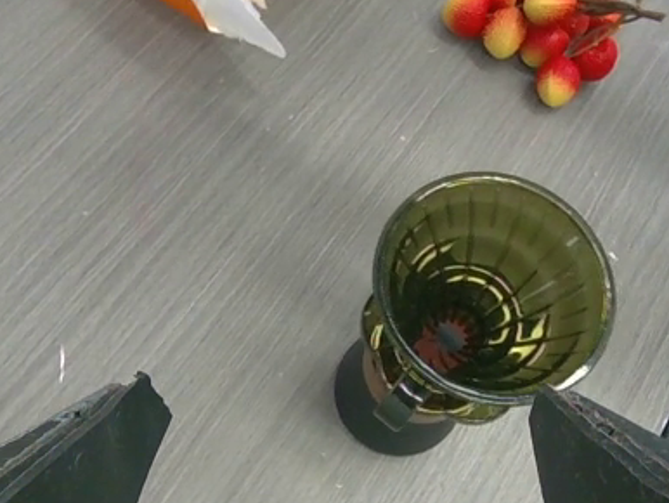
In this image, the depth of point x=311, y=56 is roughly 58.5 cm.
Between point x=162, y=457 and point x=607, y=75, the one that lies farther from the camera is point x=607, y=75.
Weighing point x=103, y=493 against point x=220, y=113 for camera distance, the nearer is point x=103, y=493.
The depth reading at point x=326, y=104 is 56.7 cm.
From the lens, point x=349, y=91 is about 57.5 cm away.
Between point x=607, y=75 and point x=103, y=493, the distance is 57.7 cm.
